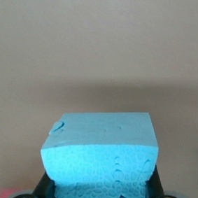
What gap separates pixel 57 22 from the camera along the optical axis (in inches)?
13.53

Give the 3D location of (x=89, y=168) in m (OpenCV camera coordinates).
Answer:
(-0.004, 0.034, 0.139)

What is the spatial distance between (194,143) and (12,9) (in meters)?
0.302

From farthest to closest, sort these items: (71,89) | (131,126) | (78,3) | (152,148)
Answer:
(71,89) > (78,3) > (131,126) > (152,148)

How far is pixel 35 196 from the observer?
126 millimetres

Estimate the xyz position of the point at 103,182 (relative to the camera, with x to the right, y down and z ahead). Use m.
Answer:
(0.003, 0.042, 0.140)

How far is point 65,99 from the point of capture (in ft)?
1.208

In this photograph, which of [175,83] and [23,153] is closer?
[175,83]

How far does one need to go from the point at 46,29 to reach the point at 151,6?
137mm

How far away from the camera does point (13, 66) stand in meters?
0.360

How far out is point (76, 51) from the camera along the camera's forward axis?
352mm

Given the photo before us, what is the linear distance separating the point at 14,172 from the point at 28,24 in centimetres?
20.6

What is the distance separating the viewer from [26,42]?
0.351 m

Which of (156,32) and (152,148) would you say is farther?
(156,32)

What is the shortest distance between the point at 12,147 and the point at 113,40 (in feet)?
0.657

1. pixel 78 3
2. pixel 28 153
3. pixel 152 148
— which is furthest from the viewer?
pixel 28 153

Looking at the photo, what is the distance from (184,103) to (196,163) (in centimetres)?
9.2

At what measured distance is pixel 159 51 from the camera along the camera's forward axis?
0.348m

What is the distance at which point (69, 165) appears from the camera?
0.457 ft

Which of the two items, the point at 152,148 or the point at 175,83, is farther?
the point at 175,83

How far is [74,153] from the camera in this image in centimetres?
13.8

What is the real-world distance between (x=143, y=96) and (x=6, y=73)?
182 mm

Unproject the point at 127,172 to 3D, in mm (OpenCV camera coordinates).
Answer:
(14, 36, 138)
